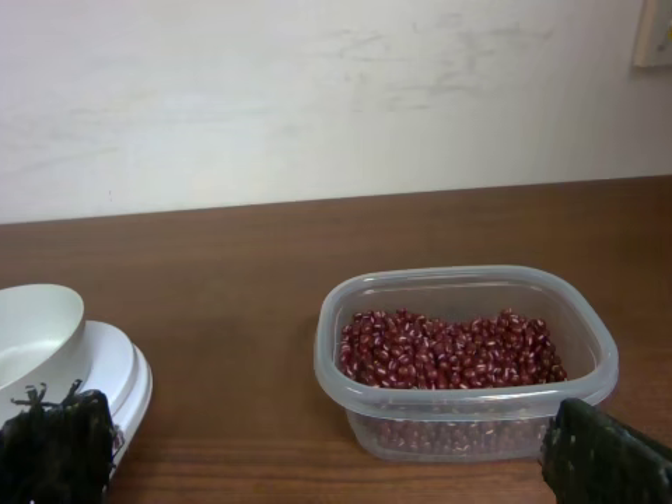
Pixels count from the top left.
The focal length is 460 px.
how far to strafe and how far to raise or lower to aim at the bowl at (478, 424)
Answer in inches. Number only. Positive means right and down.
2.9, 4.2
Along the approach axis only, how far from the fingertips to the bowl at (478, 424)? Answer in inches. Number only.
4.1
